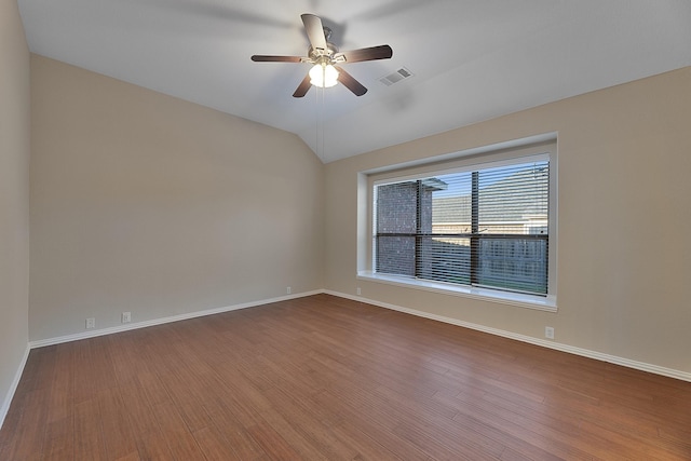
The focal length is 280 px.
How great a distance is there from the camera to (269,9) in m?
2.37

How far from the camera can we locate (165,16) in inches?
98.0

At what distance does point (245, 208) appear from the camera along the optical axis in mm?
4719

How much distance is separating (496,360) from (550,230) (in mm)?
1734

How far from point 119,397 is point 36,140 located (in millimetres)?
2936

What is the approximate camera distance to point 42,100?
10.1 feet

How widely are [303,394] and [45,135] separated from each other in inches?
155

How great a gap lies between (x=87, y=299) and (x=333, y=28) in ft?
13.3

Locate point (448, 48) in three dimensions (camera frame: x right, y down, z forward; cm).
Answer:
(103, -182, 277)

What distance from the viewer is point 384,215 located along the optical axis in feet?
17.6

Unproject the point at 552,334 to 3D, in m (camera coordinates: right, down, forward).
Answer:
(2.31, 1.16, 3.10)

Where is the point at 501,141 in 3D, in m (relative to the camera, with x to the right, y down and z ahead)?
(1.96, -1.11, 3.50)

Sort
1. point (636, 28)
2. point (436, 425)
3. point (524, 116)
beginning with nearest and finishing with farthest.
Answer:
point (436, 425) → point (636, 28) → point (524, 116)

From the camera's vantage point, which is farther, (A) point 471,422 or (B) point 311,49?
(B) point 311,49

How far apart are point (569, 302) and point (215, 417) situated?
11.6 feet

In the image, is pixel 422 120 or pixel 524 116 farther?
pixel 422 120

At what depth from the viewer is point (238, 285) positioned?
15.2 feet

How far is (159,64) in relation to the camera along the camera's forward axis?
319 centimetres

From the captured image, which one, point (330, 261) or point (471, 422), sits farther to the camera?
point (330, 261)

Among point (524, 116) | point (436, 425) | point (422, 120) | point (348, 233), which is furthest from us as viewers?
point (348, 233)

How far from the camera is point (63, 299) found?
317 cm

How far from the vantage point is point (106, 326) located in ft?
11.3

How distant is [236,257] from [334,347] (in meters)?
2.38
